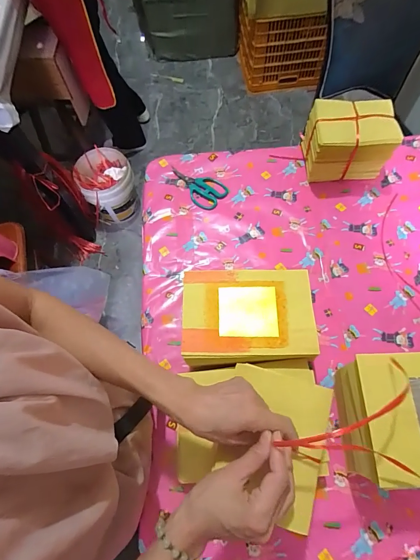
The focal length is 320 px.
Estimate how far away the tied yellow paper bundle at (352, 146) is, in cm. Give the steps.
Opposite edges: (301, 141), (402, 141)
True span ≈ 23.0 cm
Span in pixels = 402 - 301 = 101 px
Depth = focal length · true span / span in pixels = 320 · 23.0 / 101 = 72.9 cm
